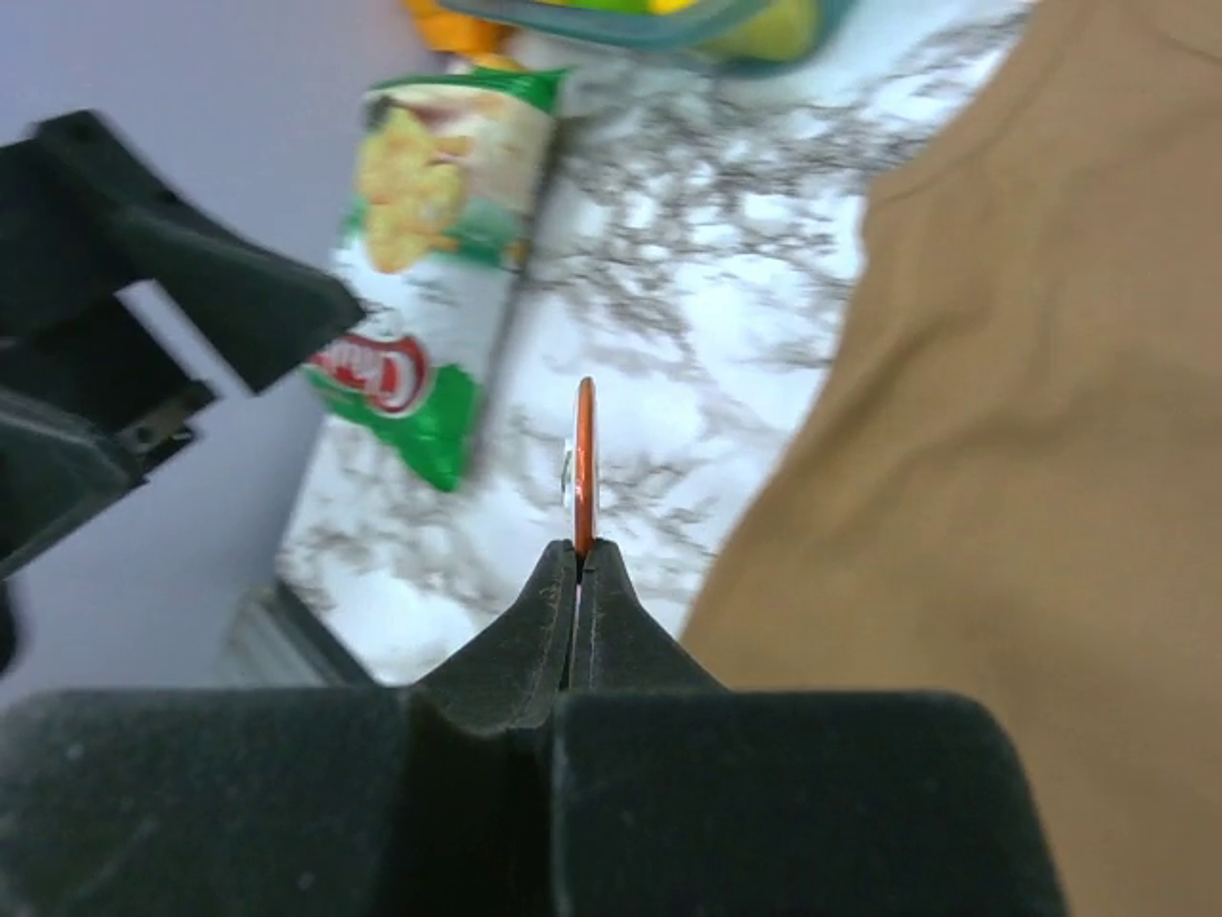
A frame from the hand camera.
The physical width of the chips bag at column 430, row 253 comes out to twelve centimetres.
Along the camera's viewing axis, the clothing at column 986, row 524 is twenty-eight centimetres out.
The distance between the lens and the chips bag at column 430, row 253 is forty-six centimetres.
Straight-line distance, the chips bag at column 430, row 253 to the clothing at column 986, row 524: thirty-four centimetres.
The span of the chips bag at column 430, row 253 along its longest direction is twenty-four centimetres.
